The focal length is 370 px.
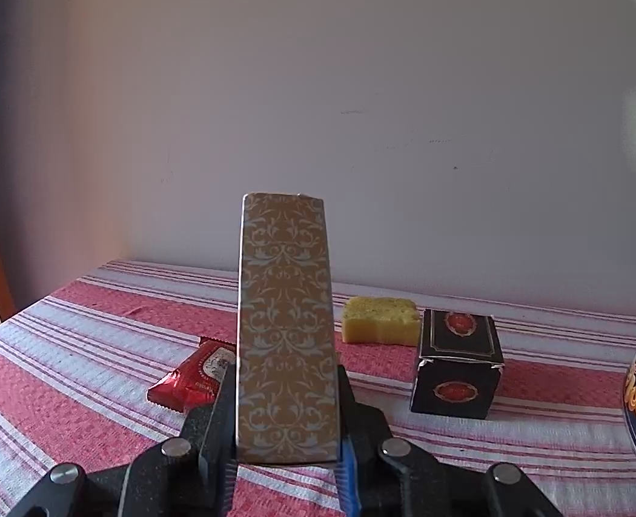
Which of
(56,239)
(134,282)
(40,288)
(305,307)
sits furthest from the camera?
(40,288)

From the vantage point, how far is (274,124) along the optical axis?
392 mm

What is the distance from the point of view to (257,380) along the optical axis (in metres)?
0.082

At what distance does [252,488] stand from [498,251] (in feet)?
1.073

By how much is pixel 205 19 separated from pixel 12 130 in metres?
0.485

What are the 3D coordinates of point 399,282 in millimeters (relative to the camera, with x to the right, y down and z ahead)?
(92, 26, 411)

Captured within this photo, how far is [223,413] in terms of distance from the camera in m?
0.082

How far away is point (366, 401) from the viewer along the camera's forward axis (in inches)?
9.21

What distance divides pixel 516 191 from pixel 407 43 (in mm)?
183

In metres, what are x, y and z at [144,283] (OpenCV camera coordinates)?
(-0.214, 0.030, 0.424)

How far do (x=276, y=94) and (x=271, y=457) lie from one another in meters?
0.379

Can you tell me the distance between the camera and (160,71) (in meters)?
0.403

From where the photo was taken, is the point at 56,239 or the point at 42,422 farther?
the point at 56,239

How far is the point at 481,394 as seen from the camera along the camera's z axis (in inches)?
8.00

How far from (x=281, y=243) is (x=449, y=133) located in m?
0.307

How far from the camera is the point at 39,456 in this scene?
162 mm

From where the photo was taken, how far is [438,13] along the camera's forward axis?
29.9cm

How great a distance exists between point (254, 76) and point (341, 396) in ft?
1.243

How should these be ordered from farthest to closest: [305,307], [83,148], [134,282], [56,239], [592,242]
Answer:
[56,239] → [83,148] → [134,282] → [592,242] → [305,307]

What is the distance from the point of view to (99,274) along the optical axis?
45.4 cm

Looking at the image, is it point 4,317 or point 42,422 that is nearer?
point 42,422

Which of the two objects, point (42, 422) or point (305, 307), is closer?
point (305, 307)

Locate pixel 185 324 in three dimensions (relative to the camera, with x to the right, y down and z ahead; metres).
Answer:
(-0.124, 0.062, 0.330)
